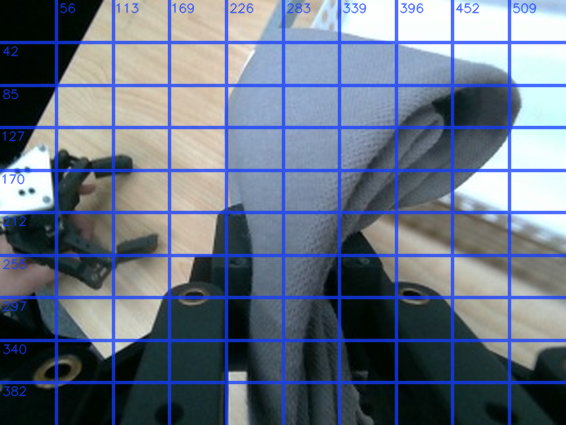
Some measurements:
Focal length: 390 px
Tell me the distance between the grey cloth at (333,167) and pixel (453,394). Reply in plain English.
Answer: The vector from the grey cloth at (333,167) to pixel (453,394) has a length of 40 mm.
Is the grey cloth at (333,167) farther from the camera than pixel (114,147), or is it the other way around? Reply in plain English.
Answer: Of the grey cloth at (333,167) and pixel (114,147), the one farther from the camera is pixel (114,147).
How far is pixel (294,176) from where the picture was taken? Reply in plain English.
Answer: The distance from the camera to pixel (294,176) comes out to 80 mm.
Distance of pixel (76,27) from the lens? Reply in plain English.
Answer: The camera is separated from pixel (76,27) by 582 mm.
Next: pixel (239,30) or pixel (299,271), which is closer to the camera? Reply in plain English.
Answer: Of pixel (239,30) and pixel (299,271), the lower depth value goes to pixel (299,271).
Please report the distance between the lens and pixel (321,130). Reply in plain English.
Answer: Looking through the camera, pixel (321,130) is about 79 mm away.
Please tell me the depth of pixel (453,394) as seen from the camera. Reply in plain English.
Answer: The range from the camera to pixel (453,394) is 52 mm.
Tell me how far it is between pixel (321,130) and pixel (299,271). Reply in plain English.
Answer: A string stretched from pixel (321,130) to pixel (299,271) would measure 29 mm.
